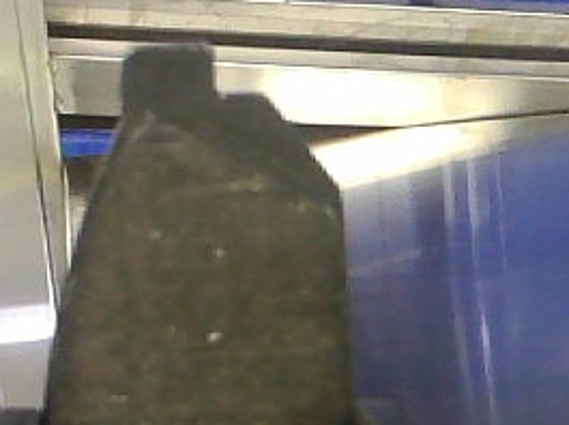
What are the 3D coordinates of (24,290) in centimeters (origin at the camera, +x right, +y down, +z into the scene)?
(-17.2, 5.2, 69.4)

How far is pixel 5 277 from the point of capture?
68.5 cm

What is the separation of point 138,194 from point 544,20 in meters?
0.675

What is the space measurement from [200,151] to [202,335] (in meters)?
0.019

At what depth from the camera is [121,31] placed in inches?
26.84

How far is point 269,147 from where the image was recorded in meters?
0.116

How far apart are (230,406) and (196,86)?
0.036m

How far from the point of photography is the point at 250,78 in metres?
0.673

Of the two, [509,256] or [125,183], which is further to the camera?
[509,256]

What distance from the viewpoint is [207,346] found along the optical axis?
0.359ft

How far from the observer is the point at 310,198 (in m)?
0.111

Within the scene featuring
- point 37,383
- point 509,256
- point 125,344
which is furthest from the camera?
point 37,383

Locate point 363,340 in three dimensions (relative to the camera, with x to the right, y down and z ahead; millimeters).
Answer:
(38, 62, 517)

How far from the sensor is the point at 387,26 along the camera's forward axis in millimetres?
717

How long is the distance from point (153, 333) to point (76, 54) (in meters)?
0.547

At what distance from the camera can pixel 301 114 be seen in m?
0.691

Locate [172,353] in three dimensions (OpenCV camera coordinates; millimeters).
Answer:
(-11, 15, 109)

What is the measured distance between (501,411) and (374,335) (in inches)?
2.84

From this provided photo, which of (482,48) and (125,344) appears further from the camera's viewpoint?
(482,48)

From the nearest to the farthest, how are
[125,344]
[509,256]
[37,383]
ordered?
[125,344]
[509,256]
[37,383]

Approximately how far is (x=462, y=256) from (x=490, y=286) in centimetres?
2.9

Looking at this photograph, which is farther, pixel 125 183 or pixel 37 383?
pixel 37 383

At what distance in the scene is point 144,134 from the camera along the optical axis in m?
0.110
